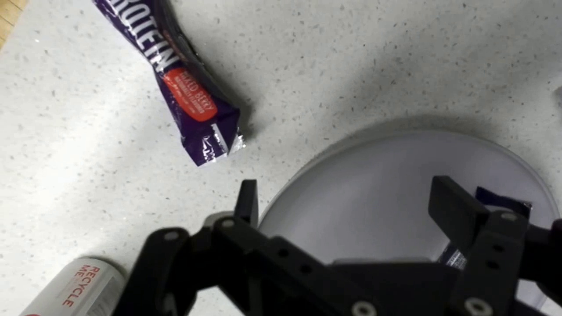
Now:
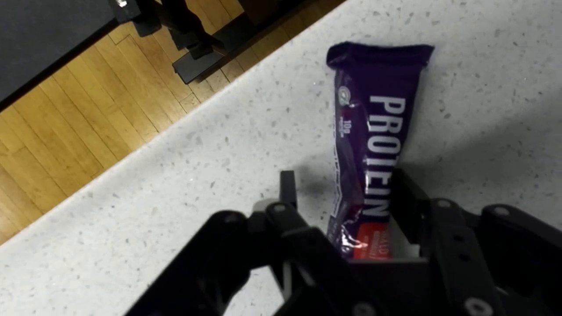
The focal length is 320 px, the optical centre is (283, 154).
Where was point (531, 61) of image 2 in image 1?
out of view
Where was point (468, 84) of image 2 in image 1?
out of view
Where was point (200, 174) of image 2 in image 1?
[40, 87]
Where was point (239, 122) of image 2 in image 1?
[49, 34]
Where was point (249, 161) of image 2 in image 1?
[72, 65]
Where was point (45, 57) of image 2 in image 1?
out of view
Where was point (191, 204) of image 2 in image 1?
[45, 113]
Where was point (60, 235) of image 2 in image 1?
out of view
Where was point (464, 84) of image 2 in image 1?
out of view
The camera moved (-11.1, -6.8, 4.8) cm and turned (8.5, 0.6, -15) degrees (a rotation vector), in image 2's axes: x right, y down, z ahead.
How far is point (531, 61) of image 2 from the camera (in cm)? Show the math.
Match in image 1: out of view, so can't triangulate
Estimated depth: about 16.4 cm
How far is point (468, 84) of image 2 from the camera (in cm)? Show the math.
Match in image 1: out of view, so can't triangulate
Estimated depth: about 16.7 cm
